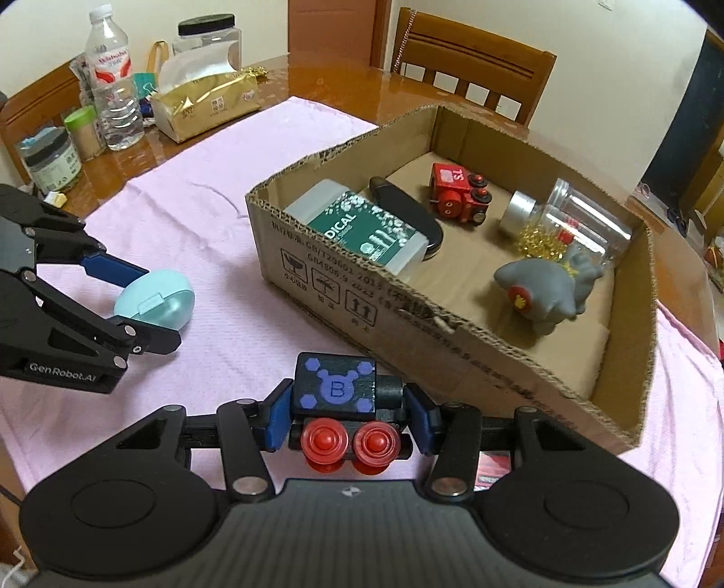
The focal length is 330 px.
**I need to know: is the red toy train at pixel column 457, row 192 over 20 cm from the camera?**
Yes.

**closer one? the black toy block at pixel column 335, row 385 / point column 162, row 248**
The black toy block at pixel column 335, row 385 is the nearer one.

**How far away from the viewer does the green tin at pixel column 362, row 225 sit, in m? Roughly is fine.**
It's 0.20 m away.

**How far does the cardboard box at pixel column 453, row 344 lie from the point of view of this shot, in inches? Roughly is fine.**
Approximately 6 in.

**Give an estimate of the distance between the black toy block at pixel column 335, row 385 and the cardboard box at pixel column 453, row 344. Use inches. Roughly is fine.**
~2 in

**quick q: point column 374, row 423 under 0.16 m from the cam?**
Yes.

